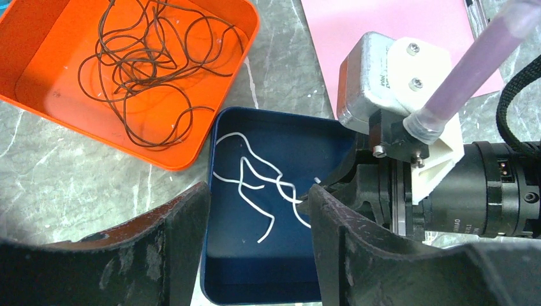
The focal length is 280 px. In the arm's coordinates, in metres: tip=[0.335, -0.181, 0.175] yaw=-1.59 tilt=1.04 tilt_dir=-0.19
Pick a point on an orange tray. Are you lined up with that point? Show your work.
Orange tray: pixel (48, 28)
Spot straight below the gripper: (223, 188)
Offset right in the picture: about -0.177 m
Offset up in the picture: about 0.154 m
Picture right, in the arm's axes = (cos(yaw), sin(yaw)) = (cos(-1.59), sin(-1.59)) = (-0.019, -1.000)
Picture up, in the arm's axes = (-sin(yaw), cos(yaw)) = (1.000, -0.019)
Move = offset right * picture right + offset up * picture up = -0.177 * (-0.019, -1.000) + 0.154 * (1.000, -0.019) = (0.157, 0.174) m
New position = tip + move = (0.335, -0.181) + (0.157, 0.174) = (0.492, -0.007) m
Length of the move = sqrt(0.157^2 + 0.174^2) = 0.234 m
Lined up (within 0.02 m)? 0.234 >= 0.02, so no
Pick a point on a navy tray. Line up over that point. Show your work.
Navy tray: pixel (254, 273)
Spot straight below the gripper: (223, 188)
Offset right in the picture: about 0.037 m
Offset up in the picture: about -0.094 m
Picture right, in the arm's axes = (cos(yaw), sin(yaw)) = (cos(-1.59), sin(-1.59)) = (-0.019, -1.000)
Picture up, in the arm's axes = (-sin(yaw), cos(yaw)) = (1.000, -0.019)
Move = offset right * picture right + offset up * picture up = 0.037 * (-0.019, -1.000) + (-0.094) * (1.000, -0.019) = (-0.095, -0.035) m
New position = tip + move = (0.335, -0.181) + (-0.095, -0.035) = (0.240, -0.216) m
Length of the move = sqrt((-0.095)^2 + (-0.035)^2) = 0.101 m
Lined up to begin with (within 0.02 m)? 0.101 >= 0.02, so no
